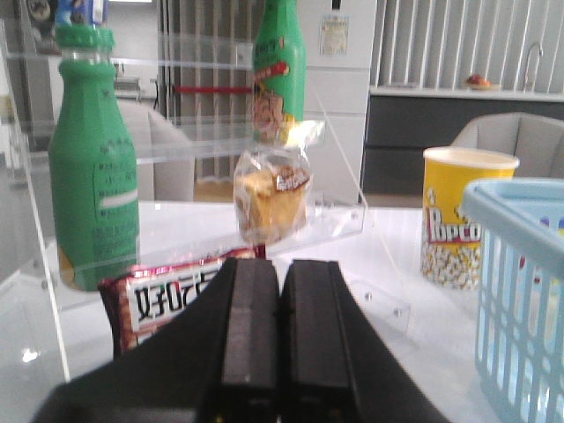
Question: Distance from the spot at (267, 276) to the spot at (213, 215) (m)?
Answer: ~0.784 m

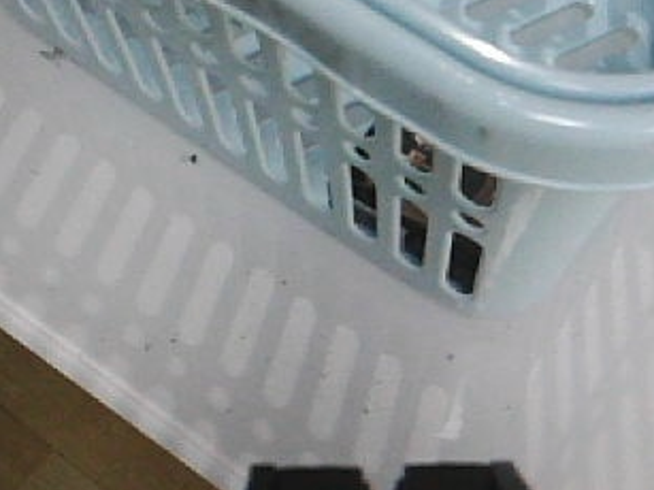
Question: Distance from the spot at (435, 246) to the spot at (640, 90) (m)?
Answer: ~0.131 m

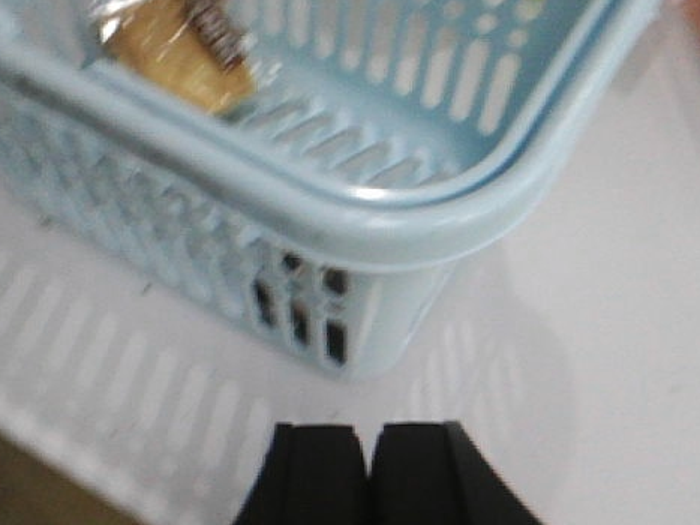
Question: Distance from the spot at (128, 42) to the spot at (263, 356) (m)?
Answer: ~0.185 m

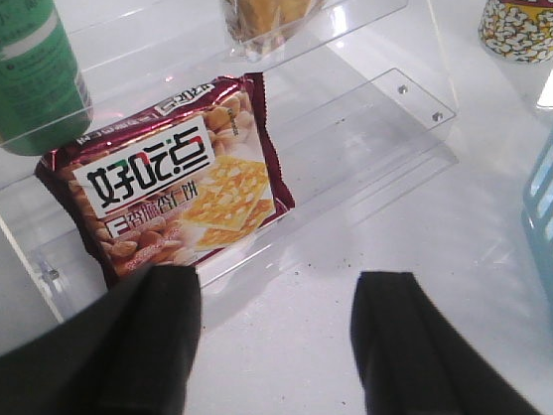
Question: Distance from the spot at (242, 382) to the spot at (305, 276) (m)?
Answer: ~0.088 m

